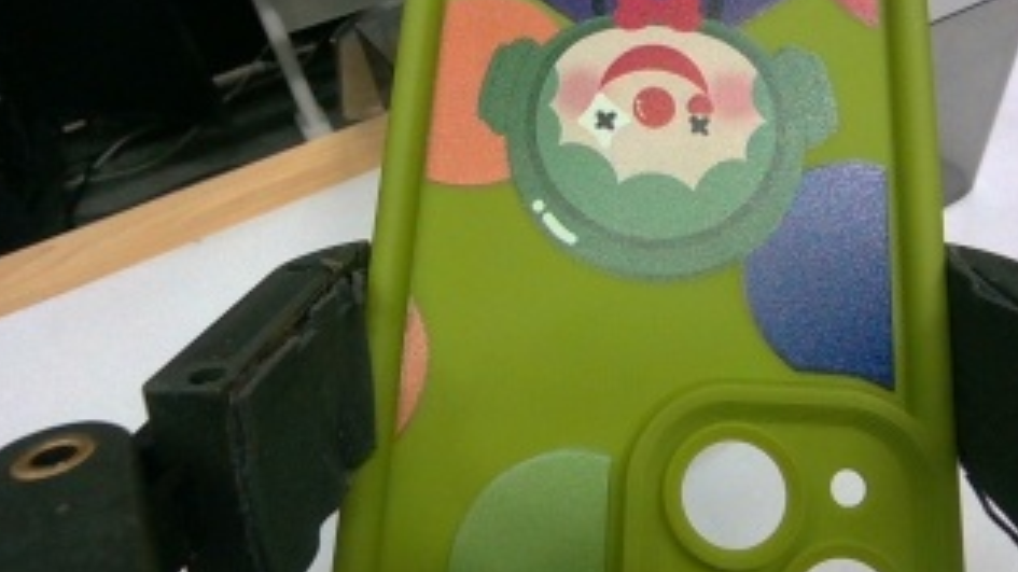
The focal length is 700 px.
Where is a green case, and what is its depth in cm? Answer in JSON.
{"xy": [660, 473], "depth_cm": 8.0}
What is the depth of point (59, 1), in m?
1.418
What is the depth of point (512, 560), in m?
0.079
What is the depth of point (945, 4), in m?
0.295
